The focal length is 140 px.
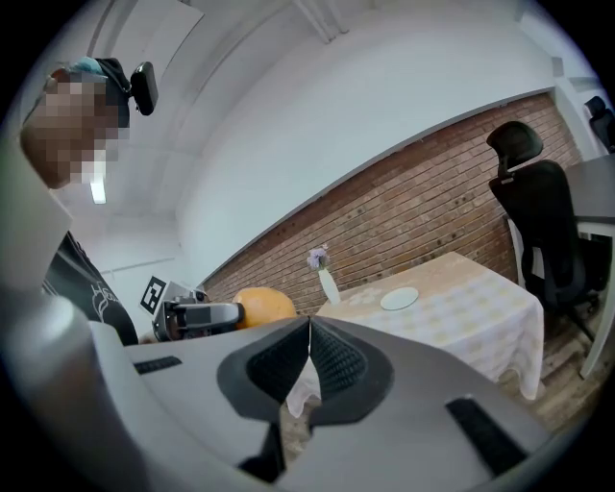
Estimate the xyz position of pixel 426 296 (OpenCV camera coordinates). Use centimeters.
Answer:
(42.8, 18.9, 42.9)

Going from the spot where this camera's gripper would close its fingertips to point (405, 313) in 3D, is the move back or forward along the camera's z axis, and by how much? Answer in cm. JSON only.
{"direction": "forward", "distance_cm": 30.4}

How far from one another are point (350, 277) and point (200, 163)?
263.6 centimetres

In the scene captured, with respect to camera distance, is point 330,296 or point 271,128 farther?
point 271,128

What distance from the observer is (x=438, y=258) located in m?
0.650

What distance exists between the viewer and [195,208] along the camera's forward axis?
77.44 inches

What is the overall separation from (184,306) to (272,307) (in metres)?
0.116

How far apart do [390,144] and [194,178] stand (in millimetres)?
2732

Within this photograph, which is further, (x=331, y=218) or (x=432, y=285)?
(x=331, y=218)

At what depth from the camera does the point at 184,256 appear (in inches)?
100.95

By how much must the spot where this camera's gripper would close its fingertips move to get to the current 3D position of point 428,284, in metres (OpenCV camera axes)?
(0.497, 0.112, 0.381)

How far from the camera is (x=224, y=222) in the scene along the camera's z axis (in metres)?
1.571

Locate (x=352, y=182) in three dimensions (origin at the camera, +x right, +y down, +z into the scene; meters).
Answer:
(0.313, -0.454, 0.979)

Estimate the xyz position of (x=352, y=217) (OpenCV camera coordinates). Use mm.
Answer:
(315, -197, 1020)

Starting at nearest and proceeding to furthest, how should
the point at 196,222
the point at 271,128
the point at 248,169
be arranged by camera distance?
the point at 271,128
the point at 248,169
the point at 196,222

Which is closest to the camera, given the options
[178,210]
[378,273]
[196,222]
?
[378,273]

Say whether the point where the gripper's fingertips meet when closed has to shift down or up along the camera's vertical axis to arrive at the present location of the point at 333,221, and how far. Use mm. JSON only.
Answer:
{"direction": "up", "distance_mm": 231}

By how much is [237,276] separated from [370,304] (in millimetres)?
1734

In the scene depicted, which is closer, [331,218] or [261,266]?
[331,218]

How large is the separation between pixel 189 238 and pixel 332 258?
8.650 ft

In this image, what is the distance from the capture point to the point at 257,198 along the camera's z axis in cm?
125.8

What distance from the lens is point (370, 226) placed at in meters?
0.966

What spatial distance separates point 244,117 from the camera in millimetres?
1233

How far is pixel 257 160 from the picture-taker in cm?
120.6

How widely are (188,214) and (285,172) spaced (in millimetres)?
2255

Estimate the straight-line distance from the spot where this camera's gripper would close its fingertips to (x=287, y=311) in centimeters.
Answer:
8.8

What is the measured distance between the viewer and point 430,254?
2.584ft
